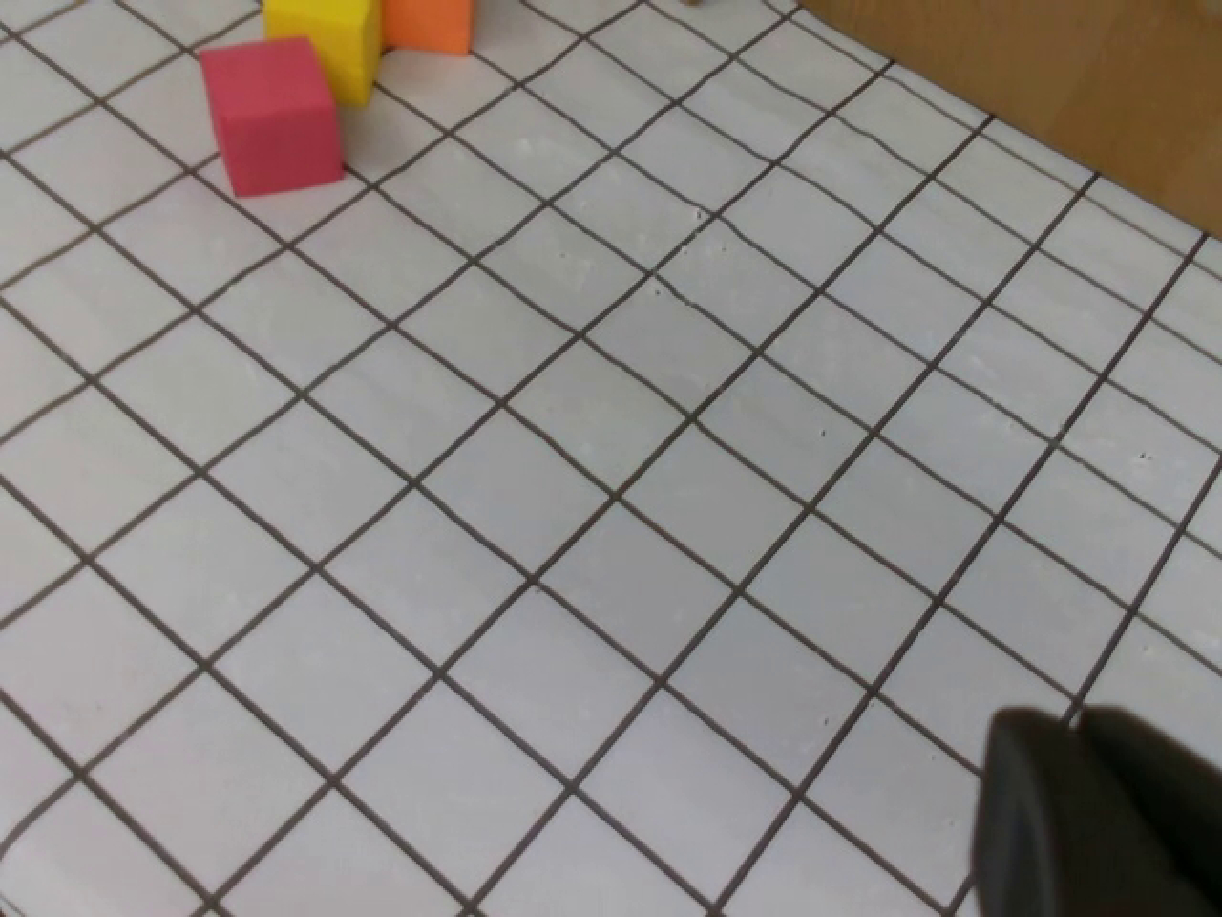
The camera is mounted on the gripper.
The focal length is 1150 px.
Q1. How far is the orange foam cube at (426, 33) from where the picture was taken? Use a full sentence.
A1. From the lens, the orange foam cube at (426, 33) is about 446mm away.

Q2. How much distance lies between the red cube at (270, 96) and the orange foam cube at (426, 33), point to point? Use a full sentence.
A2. The straight-line distance between the red cube at (270, 96) and the orange foam cube at (426, 33) is 92mm.

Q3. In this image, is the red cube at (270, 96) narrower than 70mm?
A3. yes

